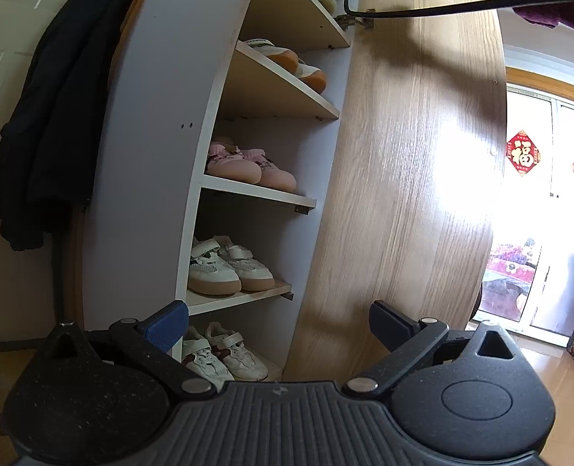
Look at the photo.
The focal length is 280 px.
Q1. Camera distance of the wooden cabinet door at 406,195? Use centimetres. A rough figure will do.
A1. About 41 centimetres.

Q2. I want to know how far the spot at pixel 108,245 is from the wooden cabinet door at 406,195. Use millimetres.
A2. About 507 millimetres.

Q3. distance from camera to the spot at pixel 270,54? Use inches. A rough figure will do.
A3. About 13 inches.

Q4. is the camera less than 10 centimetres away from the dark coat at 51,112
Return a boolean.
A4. False

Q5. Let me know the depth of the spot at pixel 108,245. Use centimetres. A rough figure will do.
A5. About 43 centimetres.

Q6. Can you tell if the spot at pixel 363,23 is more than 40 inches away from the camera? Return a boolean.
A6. False

